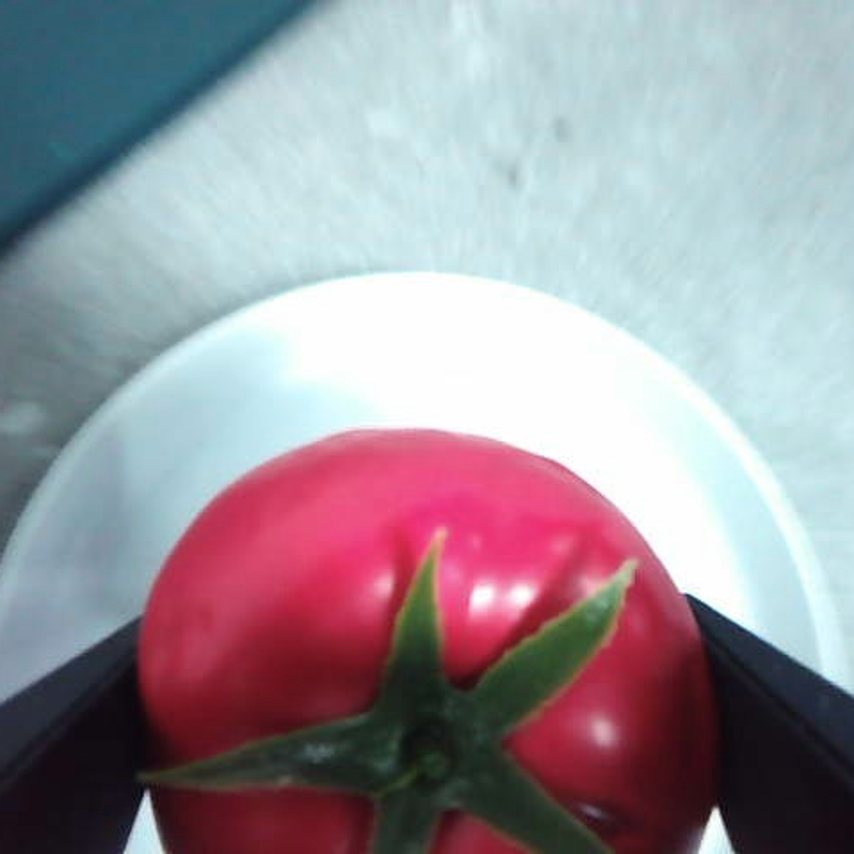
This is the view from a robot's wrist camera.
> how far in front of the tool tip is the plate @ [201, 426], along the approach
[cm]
Around 7.7 cm
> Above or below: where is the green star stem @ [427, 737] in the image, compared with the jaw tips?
Below
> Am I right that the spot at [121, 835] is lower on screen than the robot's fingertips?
Yes
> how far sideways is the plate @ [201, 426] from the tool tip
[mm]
Left 56 mm
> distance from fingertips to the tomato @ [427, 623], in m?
Around 0.026 m
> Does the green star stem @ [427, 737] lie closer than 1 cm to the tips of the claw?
No
